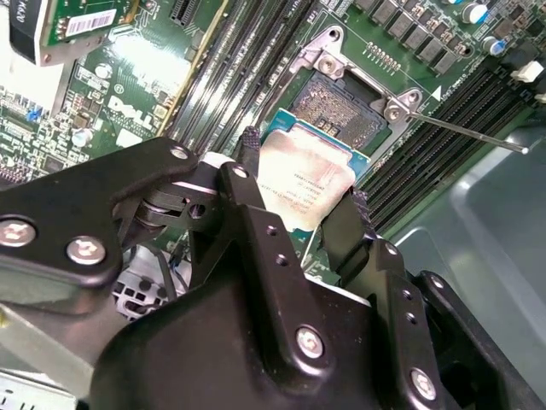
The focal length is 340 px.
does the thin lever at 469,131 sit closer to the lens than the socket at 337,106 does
Yep.
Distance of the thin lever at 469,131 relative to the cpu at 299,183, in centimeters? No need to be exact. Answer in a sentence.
Measured point to point, the cpu at 299,183 and the thin lever at 469,131 are 8 centimeters apart.
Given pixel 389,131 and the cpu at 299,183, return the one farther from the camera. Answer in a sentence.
Given pixel 389,131 and the cpu at 299,183, the farther one from the lens is pixel 389,131.
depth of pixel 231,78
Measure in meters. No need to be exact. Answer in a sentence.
From where the picture was taken, pixel 231,78 is about 0.18 meters away.
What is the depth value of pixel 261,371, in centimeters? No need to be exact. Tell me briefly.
The distance from the camera to pixel 261,371 is 6 centimeters.
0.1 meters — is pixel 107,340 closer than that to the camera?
Yep.
